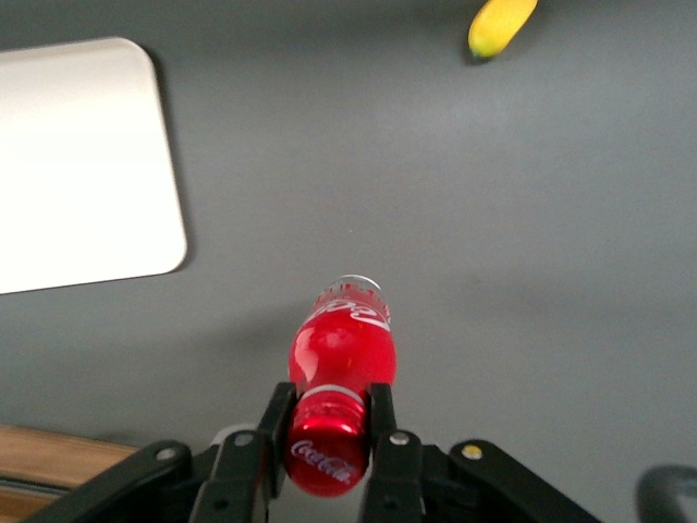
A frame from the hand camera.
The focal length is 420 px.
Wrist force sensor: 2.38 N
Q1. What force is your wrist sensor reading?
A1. My wrist force sensor reads 2.38 N.

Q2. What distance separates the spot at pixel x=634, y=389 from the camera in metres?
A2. Around 0.535 m.

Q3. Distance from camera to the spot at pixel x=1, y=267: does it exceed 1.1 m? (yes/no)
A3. No

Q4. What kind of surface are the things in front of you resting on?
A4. A plain grey surface

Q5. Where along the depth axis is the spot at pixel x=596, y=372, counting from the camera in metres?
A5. Around 0.530 m.

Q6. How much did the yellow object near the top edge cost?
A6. I can't tell its price from a photo.

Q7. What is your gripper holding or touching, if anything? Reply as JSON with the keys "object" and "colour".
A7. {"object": "Coca-Cola bottle", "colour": "red"}

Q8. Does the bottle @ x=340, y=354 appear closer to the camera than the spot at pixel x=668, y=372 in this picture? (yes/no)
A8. Yes

